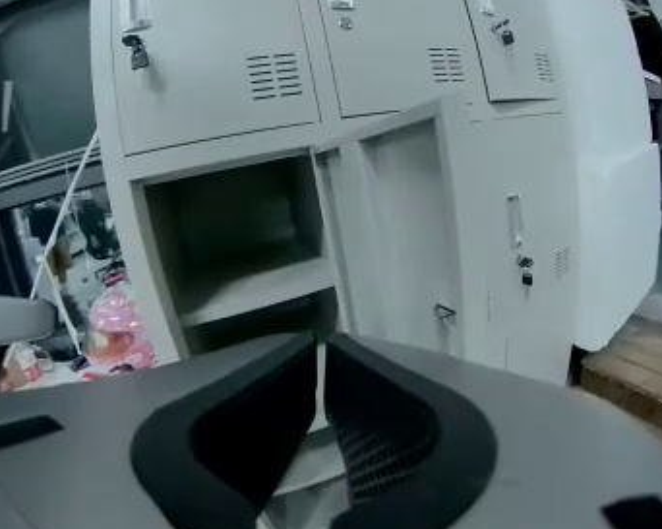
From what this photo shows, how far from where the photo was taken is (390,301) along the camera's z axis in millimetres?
296

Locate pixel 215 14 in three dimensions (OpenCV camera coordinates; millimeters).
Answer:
(-154, -315, 271)

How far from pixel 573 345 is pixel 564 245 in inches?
13.64

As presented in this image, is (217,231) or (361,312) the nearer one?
(361,312)

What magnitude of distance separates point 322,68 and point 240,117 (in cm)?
13.2

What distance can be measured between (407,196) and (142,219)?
32.5cm

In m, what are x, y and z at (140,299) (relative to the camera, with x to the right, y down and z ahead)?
(-0.244, 0.055, 0.346)

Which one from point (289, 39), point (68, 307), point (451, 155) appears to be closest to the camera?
point (451, 155)

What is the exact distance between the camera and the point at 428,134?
0.573 feet

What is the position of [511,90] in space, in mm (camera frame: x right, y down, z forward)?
(353, -312, 435)

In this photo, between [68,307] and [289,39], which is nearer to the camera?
[289,39]

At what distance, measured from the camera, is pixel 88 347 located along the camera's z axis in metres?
0.806

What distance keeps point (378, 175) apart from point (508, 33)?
46.2 cm

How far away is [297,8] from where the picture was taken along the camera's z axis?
0.978ft

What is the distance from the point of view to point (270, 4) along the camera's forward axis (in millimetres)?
286

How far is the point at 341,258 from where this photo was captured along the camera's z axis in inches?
16.20

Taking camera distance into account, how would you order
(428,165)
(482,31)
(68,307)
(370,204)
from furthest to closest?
(68,307), (482,31), (370,204), (428,165)

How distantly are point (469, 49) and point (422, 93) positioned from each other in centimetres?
14.9

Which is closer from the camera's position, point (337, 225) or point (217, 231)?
point (337, 225)

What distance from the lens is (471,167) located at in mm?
158

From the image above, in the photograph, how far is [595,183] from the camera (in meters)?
0.544

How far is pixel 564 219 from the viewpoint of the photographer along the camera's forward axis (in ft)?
1.832

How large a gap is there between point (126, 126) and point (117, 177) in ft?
0.209
